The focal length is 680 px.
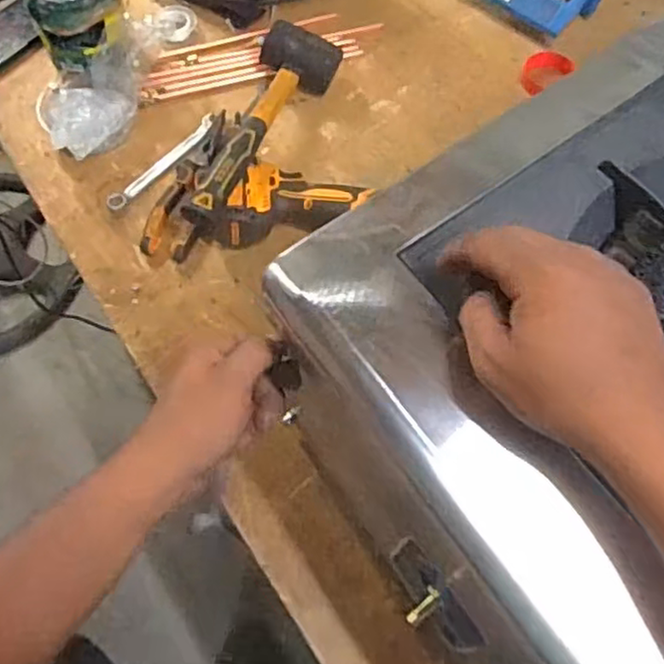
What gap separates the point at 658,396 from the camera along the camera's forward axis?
0.314m

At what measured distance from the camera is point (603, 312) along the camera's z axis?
1.016 ft

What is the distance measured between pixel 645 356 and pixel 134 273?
532 mm

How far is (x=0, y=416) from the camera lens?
1512 mm

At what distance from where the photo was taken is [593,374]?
1.021 feet

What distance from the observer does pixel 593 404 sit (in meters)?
0.313

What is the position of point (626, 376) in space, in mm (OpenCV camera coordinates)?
(125, 15, 310)

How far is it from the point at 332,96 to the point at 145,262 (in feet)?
1.033

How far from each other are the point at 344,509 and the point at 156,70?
1.818ft

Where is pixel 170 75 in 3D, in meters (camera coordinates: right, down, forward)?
(-0.208, -0.329, 0.809)

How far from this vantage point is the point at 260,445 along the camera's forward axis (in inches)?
26.05

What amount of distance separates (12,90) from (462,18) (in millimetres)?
614

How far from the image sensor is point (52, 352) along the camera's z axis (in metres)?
1.533

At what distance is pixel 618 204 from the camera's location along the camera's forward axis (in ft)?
1.452

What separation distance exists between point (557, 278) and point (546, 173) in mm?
143

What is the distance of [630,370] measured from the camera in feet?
1.019

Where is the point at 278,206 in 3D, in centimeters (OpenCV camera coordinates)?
(-5.7, -13.8, 70.7)
